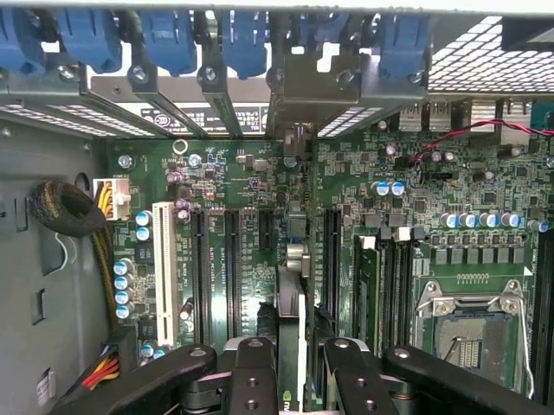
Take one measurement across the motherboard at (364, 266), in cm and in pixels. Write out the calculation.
True size ≈ 27.0 cm
Endpoints: (115, 279), (536, 258)
Apparent size = √((536 − 115)² + (279 − 258)²) = 422 px
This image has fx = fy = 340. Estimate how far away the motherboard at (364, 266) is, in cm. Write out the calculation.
Depth = focal length × true size ÷ apparent size = 340 × 27.0 ÷ 422 = 21.8 cm
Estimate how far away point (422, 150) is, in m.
0.19
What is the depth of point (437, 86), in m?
0.17
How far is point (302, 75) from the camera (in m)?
0.10
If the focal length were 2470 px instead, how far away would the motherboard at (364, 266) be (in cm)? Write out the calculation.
Depth = focal length × true size ÷ apparent size = 2470 × 27.0 ÷ 422 = 158.0 cm
